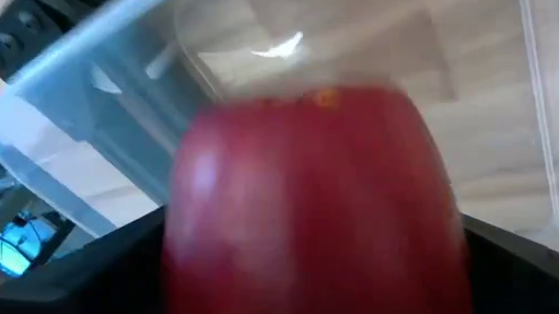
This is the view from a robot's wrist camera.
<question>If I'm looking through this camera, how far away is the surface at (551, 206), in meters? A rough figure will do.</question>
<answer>0.16 meters</answer>
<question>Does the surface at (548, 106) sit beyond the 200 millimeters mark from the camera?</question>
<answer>no</answer>
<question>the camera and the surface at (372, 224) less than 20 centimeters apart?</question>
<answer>yes</answer>
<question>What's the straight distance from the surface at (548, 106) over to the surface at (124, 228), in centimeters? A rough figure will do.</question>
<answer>14 centimeters</answer>
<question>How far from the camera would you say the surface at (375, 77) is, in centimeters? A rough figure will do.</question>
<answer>14 centimeters</answer>
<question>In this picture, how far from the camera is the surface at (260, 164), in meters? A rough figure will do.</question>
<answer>0.07 meters</answer>
